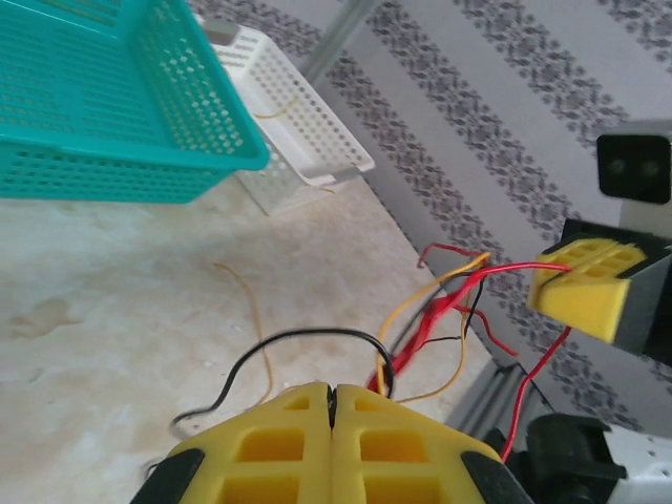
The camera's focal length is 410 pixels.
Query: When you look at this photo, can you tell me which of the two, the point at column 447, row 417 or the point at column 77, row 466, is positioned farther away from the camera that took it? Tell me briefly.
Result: The point at column 447, row 417 is deeper.
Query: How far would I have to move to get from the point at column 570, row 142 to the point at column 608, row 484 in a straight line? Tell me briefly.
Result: 49.6 centimetres or so.
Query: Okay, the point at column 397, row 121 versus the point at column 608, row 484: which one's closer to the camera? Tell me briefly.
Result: The point at column 608, row 484, it seems.
